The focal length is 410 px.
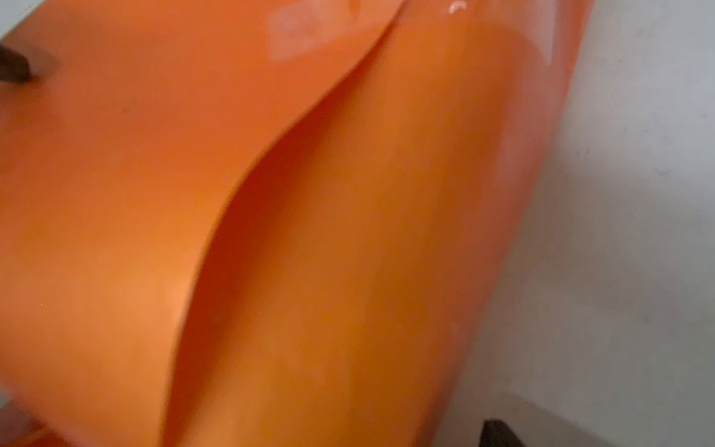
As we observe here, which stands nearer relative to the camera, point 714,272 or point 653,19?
point 714,272

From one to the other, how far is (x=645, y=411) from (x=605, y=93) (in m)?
0.10

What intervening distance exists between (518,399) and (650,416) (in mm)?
28

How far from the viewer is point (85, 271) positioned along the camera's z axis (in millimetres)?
57

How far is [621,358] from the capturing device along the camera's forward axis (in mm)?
105

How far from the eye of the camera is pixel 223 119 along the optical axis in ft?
0.20

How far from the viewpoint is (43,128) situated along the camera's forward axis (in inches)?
3.11

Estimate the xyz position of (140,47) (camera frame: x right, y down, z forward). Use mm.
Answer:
(-45, -34, 84)

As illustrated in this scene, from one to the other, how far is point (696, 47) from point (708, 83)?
0.055ft

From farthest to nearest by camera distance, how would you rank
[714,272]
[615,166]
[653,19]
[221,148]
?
[653,19] → [615,166] → [714,272] → [221,148]

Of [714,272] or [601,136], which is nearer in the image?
[714,272]

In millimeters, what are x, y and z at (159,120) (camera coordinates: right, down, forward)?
(-33, -16, 67)

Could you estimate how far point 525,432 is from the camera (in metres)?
0.10

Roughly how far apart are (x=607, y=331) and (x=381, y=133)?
8.7cm

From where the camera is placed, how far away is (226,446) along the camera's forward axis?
0.177ft

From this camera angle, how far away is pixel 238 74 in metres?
0.07

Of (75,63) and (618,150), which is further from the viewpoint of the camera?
(618,150)

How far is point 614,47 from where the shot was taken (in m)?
0.15

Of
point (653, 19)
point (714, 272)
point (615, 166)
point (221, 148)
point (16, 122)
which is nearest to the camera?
point (221, 148)

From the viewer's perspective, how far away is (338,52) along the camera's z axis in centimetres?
6.3

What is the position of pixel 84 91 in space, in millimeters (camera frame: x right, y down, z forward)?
(-55, -25, 82)

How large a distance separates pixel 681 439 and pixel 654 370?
0.046 ft

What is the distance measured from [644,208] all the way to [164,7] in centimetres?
13.7
